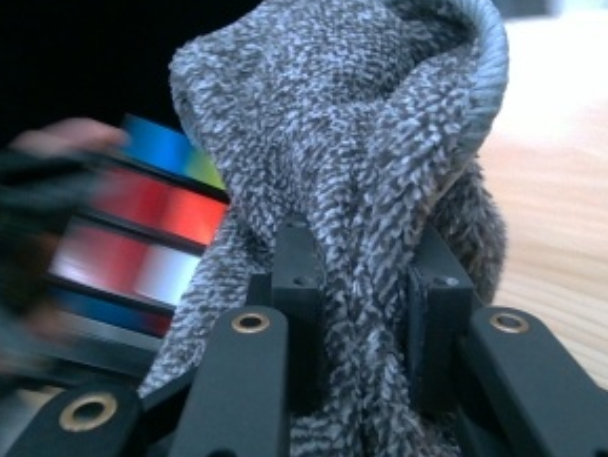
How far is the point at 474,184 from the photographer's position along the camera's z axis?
0.339 feet

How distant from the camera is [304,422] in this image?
0.079 m

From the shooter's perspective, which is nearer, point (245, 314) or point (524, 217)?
point (245, 314)

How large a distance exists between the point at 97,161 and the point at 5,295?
6.5cm

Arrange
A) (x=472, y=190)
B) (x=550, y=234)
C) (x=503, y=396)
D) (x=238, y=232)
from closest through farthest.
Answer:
(x=503, y=396) < (x=472, y=190) < (x=238, y=232) < (x=550, y=234)

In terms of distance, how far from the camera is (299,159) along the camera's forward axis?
0.338 feet

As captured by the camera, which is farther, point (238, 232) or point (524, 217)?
point (524, 217)

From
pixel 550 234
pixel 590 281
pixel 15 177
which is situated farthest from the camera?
pixel 550 234

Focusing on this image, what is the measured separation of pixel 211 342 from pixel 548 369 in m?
0.048

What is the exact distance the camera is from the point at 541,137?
13.36 inches

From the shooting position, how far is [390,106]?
0.311ft

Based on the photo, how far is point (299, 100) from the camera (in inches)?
4.53

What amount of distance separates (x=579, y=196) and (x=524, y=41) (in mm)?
268

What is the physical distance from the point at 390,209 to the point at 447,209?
2.3 cm

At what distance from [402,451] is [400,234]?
3.7cm

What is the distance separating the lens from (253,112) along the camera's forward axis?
0.416 feet

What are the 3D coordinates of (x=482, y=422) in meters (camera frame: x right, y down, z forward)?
(0.027, 0.030, 0.069)

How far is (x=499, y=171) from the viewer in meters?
0.328

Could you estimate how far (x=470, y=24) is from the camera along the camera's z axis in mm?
108

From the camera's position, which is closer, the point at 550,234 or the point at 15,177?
the point at 15,177

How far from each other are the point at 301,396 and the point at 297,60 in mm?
90

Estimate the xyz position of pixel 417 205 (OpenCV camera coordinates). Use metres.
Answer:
(0.021, -0.004, 0.085)

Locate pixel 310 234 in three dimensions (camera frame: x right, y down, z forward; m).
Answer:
(0.001, 0.001, 0.093)
